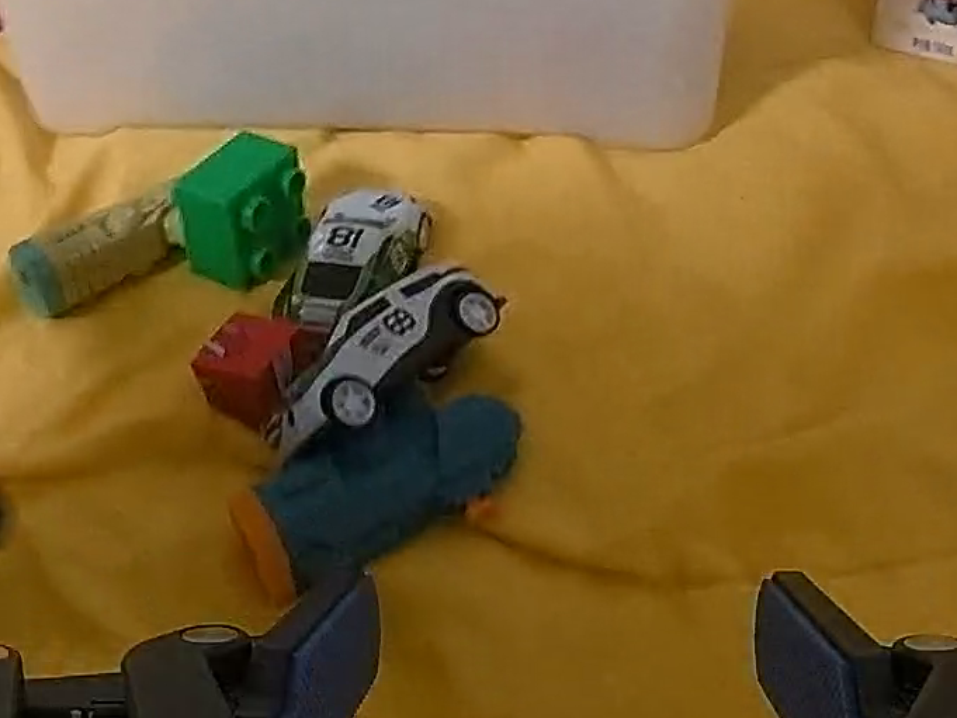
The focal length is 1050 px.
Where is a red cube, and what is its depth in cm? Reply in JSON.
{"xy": [246, 367], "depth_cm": 22.1}
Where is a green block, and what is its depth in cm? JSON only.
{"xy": [242, 208], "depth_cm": 25.6}
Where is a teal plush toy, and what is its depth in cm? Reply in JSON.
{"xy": [387, 479], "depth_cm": 20.1}
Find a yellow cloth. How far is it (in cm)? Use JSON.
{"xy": [864, 318], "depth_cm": 25.1}
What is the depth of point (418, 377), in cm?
22.0
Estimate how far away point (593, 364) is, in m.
0.246
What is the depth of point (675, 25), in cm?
28.8
